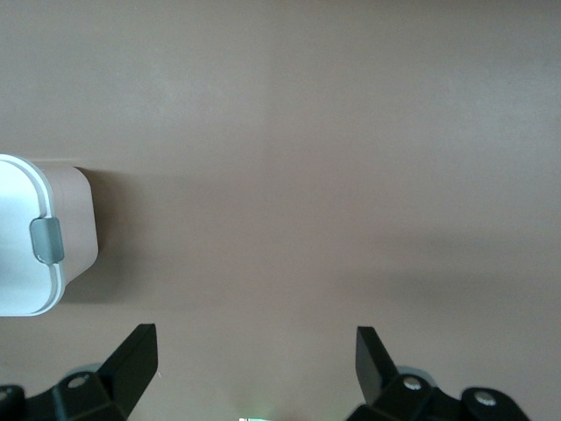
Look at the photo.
Please tell me the depth of the box near <75, 224> as seen from the camera. (in cm) -> 53.8 centimetres
Estimate the distance from the camera to the spot at pixel <146, 383>. (in cm) -> 14.1 centimetres
The spot at pixel <138, 47> — depth in cm? -> 55.8 centimetres
What is the direct line distance between the box near <75, 224> and the spot at pixel <367, 138> in cm? -> 49.3 centimetres
What's the camera depth reading for the spot at pixel <152, 160> in cm? -> 59.2 centimetres
Estimate how far from the lens the spot at pixel <399, 106> is. (in cm) -> 55.1 centimetres
How far back from the lens is the spot at pixel <110, 233> in cm? -> 62.3 centimetres
Quick one: depth of the spot at pixel <367, 138> in cm? -> 56.3 centimetres
